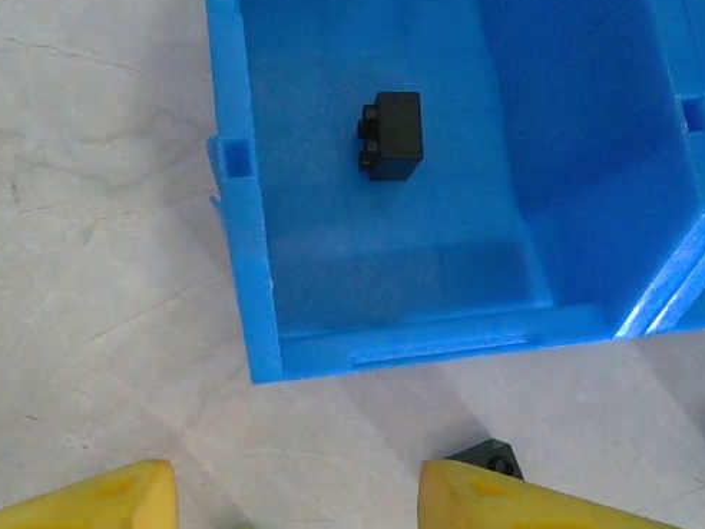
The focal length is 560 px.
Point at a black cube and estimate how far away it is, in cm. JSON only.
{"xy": [391, 135], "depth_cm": 25.0}
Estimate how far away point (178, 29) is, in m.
0.290
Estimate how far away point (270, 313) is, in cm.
17.8
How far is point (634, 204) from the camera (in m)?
0.197
